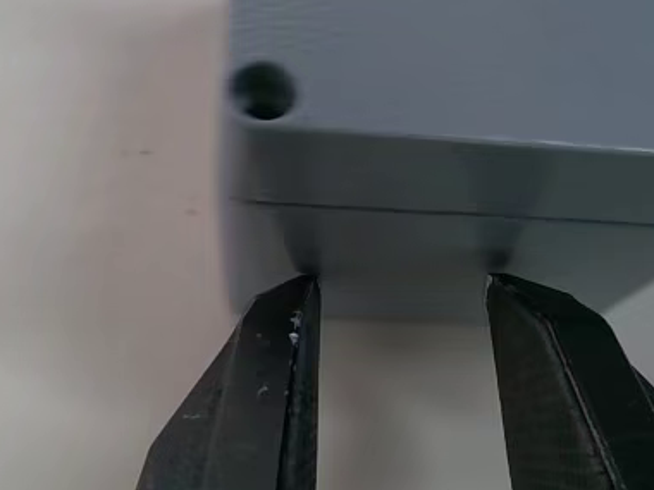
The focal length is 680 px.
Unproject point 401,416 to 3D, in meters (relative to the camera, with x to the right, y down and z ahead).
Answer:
(0.011, 0.025, 0.100)

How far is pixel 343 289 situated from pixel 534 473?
0.04 m

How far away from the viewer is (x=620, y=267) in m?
0.10

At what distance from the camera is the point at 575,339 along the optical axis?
7.5 cm

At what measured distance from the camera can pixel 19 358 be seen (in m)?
0.11

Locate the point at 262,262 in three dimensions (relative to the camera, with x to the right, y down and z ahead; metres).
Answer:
(-0.009, 0.002, 0.094)

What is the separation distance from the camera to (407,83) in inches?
2.79

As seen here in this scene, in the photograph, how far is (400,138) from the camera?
69 mm

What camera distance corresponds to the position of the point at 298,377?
0.07m

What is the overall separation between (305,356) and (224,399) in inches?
0.44

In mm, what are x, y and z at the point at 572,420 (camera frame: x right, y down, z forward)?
(24, 17, 66)

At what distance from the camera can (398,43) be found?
0.240ft

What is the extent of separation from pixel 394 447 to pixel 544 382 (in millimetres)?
31

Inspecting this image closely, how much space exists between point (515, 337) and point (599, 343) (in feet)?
0.04

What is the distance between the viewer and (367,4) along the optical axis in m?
0.07

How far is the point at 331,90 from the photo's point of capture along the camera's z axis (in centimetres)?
6.9

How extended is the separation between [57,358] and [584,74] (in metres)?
0.09
